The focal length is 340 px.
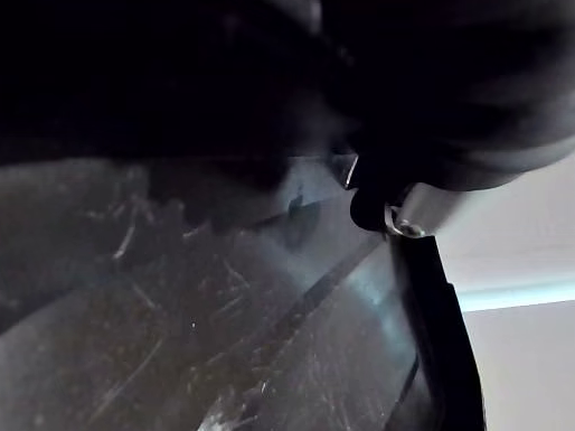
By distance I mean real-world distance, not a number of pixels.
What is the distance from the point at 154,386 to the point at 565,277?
32.92 inches

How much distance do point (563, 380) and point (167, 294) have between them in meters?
0.876

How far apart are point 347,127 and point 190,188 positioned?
4.4cm

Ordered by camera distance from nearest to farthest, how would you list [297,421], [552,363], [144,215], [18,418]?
[18,418] < [144,215] < [297,421] < [552,363]

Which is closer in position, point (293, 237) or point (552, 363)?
point (293, 237)

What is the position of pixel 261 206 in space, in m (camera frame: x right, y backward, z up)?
(-0.007, -0.091, 0.002)

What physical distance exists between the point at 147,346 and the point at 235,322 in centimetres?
2.3

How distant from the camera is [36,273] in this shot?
0.050m

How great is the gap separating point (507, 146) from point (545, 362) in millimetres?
815

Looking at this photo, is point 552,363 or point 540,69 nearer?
point 540,69

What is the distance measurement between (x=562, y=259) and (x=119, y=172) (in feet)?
2.747

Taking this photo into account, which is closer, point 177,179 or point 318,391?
point 177,179

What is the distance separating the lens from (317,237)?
0.111 meters

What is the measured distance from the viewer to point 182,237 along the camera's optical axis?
7.2cm

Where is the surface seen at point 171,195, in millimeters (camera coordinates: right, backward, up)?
(-25, -71, 4)

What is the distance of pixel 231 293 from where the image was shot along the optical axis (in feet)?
0.265

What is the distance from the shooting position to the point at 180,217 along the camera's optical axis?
72 millimetres

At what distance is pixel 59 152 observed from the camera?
5.4cm

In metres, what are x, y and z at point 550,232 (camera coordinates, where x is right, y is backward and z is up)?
(0.511, -0.675, -0.033)

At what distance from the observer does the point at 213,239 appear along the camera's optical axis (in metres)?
0.079

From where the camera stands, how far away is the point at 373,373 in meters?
0.121

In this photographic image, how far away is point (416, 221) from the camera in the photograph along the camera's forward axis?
4.32 inches

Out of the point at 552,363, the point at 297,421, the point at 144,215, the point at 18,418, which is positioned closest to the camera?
the point at 18,418
